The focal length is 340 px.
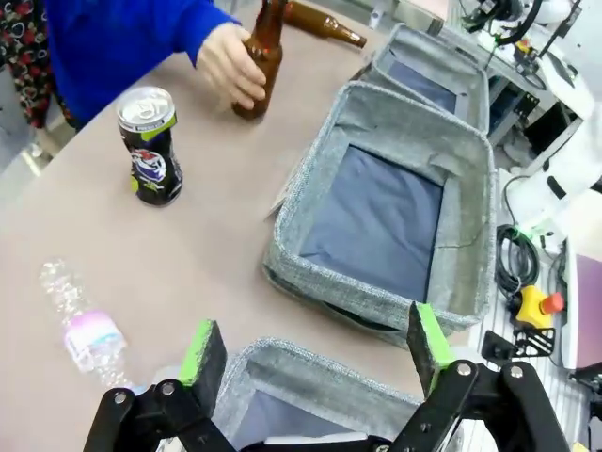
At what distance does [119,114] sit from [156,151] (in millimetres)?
53

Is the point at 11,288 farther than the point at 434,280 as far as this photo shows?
No

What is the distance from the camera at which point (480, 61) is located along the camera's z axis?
1342mm

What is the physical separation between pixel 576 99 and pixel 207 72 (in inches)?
76.35

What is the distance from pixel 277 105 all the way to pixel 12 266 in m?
0.430

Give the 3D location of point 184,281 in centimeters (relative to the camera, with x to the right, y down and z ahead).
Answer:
(-12.2, 5.2, 33.9)

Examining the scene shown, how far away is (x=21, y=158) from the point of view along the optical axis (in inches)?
48.34

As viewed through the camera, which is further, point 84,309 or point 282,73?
point 282,73

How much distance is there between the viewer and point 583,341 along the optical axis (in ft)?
1.728

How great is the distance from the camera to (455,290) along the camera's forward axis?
1.173ft

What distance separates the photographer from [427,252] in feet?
1.404

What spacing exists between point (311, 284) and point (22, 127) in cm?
180.4

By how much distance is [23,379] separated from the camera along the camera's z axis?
23.6cm

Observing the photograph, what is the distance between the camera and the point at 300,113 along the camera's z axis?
1.659 feet

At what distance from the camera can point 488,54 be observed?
1290 mm

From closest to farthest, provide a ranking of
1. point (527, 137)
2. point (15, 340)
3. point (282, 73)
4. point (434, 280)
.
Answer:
point (15, 340) → point (434, 280) → point (282, 73) → point (527, 137)

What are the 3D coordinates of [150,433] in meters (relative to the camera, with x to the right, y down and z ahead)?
(-0.048, 0.064, 0.087)

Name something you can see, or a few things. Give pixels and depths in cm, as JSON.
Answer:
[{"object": "grey basket", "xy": [414, 42], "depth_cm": 63.1}, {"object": "crushed plastic bottle", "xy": [80, 325], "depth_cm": 23.9}, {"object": "slim black can", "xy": [151, 145], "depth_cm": 29.4}]
